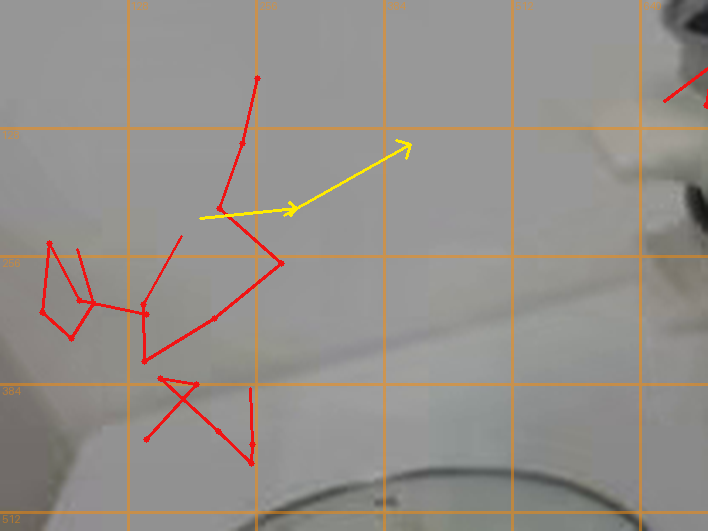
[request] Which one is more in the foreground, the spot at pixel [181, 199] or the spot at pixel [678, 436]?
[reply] the spot at pixel [678, 436]
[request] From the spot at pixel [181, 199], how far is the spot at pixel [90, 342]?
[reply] approximately 119mm
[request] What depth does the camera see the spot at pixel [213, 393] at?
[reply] approximately 764mm
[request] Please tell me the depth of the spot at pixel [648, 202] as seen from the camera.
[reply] approximately 719mm
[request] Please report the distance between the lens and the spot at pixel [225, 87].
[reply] approximately 701mm
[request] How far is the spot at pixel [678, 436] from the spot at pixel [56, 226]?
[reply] approximately 411mm
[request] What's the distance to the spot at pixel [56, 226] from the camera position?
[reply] approximately 733mm
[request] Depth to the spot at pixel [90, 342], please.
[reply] approximately 758mm
